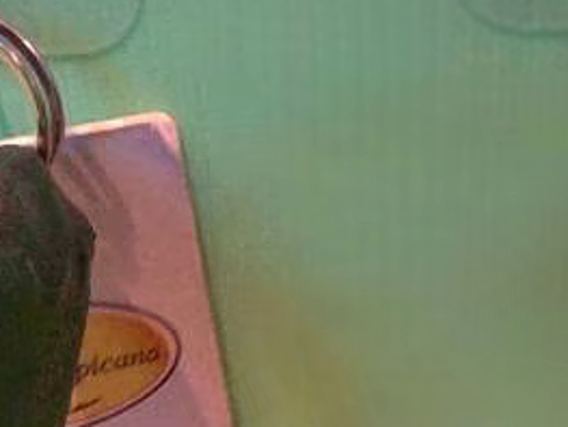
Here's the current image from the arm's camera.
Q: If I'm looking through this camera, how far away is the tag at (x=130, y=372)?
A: 118 mm.
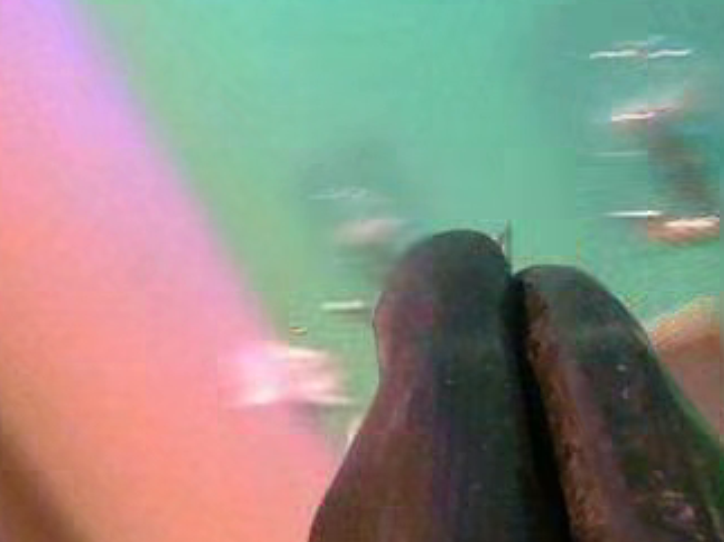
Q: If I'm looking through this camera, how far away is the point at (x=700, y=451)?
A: 63 mm.
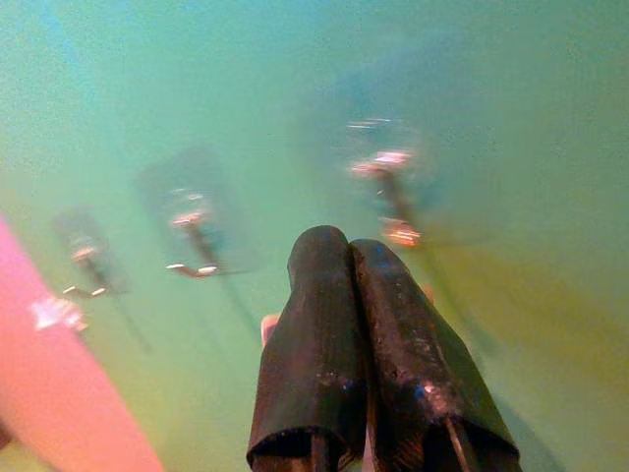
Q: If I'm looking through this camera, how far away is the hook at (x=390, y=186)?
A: 138 mm.
